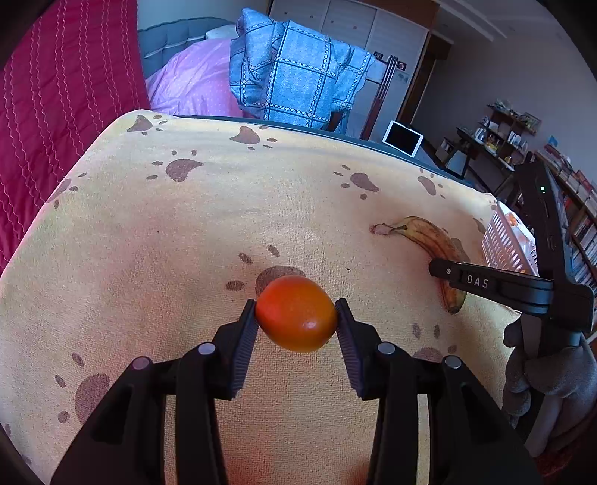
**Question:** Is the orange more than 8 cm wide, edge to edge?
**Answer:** nope

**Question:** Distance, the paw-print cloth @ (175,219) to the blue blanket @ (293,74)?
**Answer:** It's about 48.5 cm.

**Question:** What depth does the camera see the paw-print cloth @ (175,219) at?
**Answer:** Estimated at 17.9 cm.

